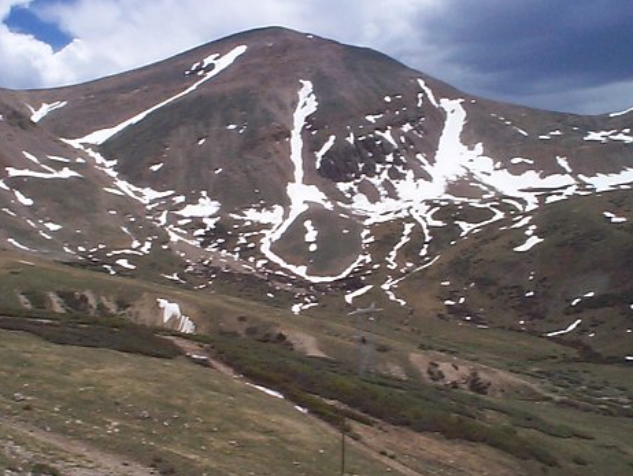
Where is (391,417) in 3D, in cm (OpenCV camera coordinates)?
(497, 1200, 5111)

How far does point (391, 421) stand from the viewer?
5033 centimetres

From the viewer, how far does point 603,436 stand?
6517 centimetres

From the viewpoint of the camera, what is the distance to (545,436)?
192 ft

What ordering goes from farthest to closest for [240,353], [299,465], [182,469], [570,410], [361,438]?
[570,410]
[240,353]
[361,438]
[299,465]
[182,469]

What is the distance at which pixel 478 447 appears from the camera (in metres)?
49.0

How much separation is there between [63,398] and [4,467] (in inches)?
544

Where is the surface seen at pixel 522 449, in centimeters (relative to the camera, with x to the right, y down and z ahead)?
(1370, 1406, 5120)

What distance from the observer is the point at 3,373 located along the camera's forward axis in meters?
36.8

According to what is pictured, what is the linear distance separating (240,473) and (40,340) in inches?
945

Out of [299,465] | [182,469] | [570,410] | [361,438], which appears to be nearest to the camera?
[182,469]

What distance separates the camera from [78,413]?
33124mm

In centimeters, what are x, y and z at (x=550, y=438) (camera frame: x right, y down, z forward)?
(1766, 1516, 5836)

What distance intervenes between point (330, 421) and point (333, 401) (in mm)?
8030

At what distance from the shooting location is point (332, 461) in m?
35.5

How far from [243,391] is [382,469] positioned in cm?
1204

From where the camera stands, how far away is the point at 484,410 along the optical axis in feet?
214

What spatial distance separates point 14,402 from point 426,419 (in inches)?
1140

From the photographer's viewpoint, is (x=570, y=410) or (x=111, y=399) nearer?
(x=111, y=399)

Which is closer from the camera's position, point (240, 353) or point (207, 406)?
point (207, 406)

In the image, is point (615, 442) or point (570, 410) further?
point (570, 410)

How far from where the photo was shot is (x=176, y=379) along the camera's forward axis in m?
44.1

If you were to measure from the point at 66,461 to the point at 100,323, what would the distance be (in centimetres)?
4283
